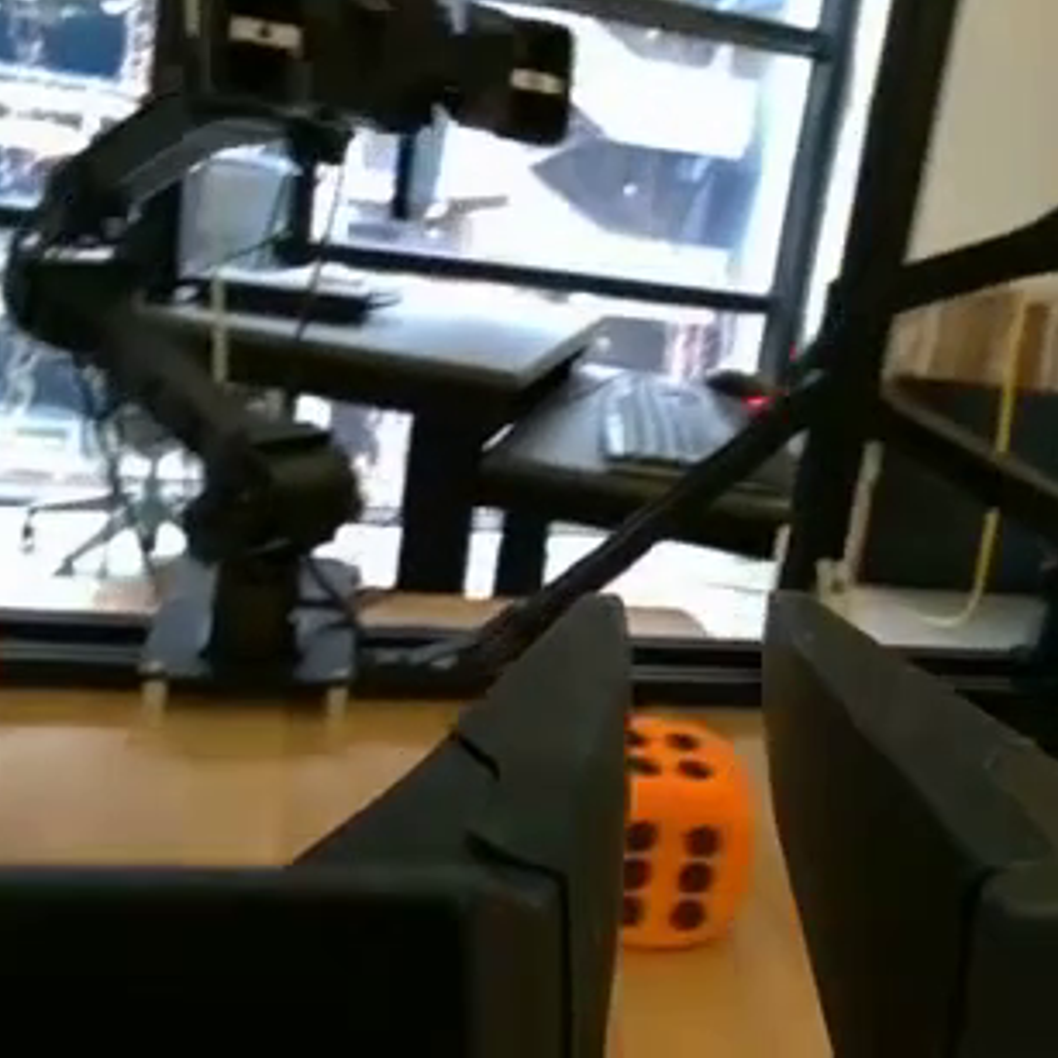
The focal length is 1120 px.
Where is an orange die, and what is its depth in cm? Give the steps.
Location: (687, 846)
Edges: (684, 944), (693, 724)
Apparent size = √((693 - 684)² + (944 - 724)²) = 220 px
Actual size ≈ 10.1 cm
Depth = focal length × actual size / apparent size = 1120 × 10.1 / 220 = 51.4 cm
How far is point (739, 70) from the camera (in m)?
3.558
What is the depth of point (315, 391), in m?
1.097
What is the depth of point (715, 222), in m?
3.668
